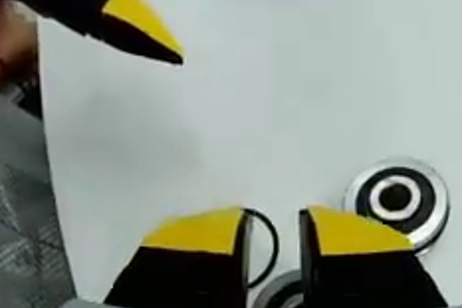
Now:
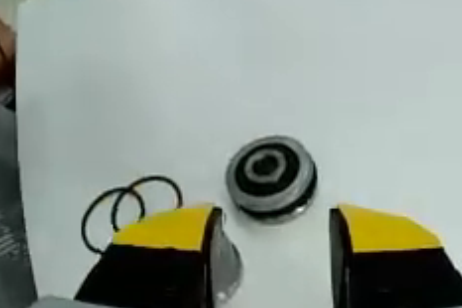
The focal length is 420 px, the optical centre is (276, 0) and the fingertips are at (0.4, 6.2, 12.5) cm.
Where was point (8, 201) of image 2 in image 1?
[27, 202]
